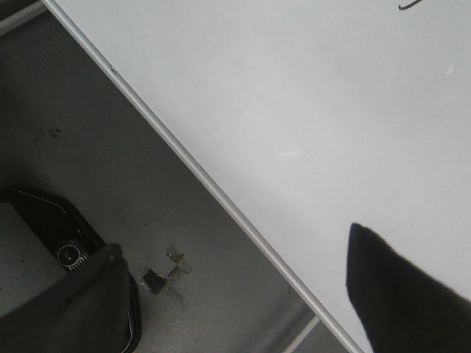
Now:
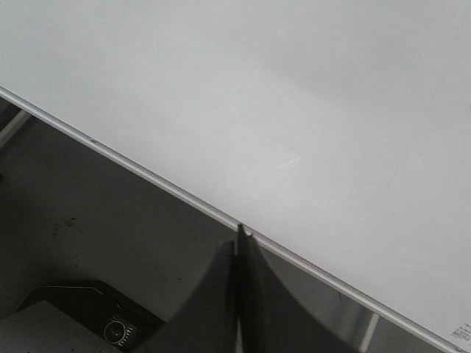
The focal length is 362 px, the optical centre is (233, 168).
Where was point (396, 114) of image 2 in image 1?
[439, 164]
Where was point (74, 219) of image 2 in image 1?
[60, 131]
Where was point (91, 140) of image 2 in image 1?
[112, 68]
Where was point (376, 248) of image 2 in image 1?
hidden
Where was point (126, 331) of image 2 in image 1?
[79, 258]
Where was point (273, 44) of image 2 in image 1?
[344, 45]
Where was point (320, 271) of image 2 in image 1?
[295, 279]
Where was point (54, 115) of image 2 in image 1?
[80, 28]
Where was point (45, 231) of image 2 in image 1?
[27, 133]
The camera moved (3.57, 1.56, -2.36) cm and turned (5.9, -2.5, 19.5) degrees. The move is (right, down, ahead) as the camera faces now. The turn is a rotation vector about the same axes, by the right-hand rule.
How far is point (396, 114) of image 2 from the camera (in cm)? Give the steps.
Match in image 1: (439, 164)
Lens distortion: small
Corrected for the turn = (439, 164) rotated by (-5.9, 2.5, -19.5) degrees = (452, 128)
Shift in x = 452 - 396 = 56 px
Pixels from centre = 452 - 233 = 219 px
Depth = (focal length * move right - pixels from centre * move ahead) / shift = (362 * 3.57 - 219 * (-2.36)) / 56 = (1292.34 - (-516.84)) / 56 = 1809.18 / 56 = 32.3 cm
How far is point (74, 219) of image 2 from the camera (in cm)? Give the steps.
Match in image 1: (60, 131)
Lens distortion: small
Corrected for the turn = (60, 131) rotated by (-5.9, 2.5, -19.5) degrees = (82, 224)
Shift in x = 82 - 74 = 8 px, too small to triangulate
Estimated depth ~ 116.0 cm
